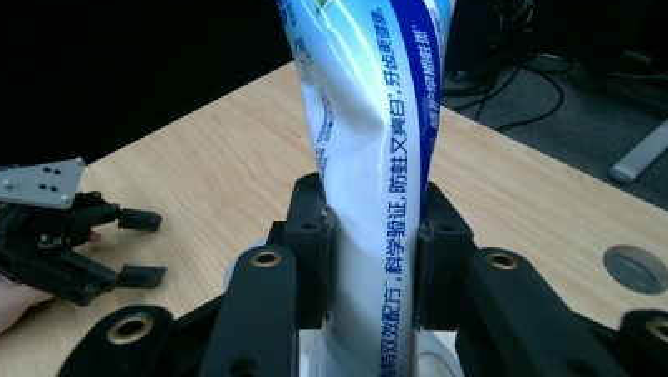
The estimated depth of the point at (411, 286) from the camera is 8 cm.
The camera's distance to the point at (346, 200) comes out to 8 cm.
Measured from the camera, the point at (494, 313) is 6 cm away.
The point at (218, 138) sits 50 cm from the camera.
